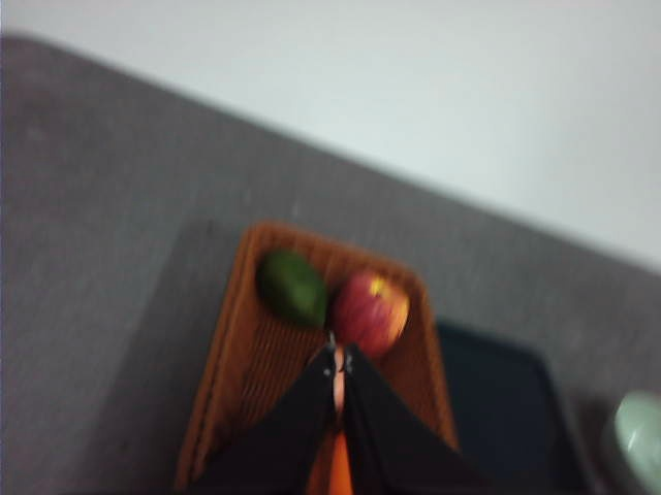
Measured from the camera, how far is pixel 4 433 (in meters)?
0.308

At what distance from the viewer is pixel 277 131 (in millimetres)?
736

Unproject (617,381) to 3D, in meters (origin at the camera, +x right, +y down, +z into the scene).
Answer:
(0.357, 0.176, 0.616)

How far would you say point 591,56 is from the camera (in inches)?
26.07

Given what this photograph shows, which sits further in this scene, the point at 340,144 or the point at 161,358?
the point at 340,144

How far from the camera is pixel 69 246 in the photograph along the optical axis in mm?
430

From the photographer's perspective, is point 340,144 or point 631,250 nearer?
point 340,144

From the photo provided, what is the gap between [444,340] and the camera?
0.531 m

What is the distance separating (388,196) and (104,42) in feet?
1.506

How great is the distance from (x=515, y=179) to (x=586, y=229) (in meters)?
0.192

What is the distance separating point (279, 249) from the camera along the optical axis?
46.7 centimetres

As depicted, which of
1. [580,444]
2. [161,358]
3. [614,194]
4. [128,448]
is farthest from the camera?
[614,194]

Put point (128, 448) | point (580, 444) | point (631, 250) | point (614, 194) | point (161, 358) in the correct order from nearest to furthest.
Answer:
point (128, 448) < point (161, 358) < point (580, 444) < point (614, 194) < point (631, 250)

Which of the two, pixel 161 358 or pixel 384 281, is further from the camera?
pixel 384 281

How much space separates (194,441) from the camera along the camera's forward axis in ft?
0.957

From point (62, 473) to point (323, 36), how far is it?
1.898 ft

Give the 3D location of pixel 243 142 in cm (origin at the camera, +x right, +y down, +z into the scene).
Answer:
(-14.4, -14.9, 67.2)

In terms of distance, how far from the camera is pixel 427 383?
1.338 ft

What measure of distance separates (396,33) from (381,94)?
0.288 feet

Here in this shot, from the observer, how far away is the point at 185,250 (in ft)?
1.585

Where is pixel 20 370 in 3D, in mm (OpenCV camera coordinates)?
(-234, 90, 340)

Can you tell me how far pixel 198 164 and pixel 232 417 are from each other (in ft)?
1.132

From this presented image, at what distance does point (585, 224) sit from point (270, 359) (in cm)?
69.9
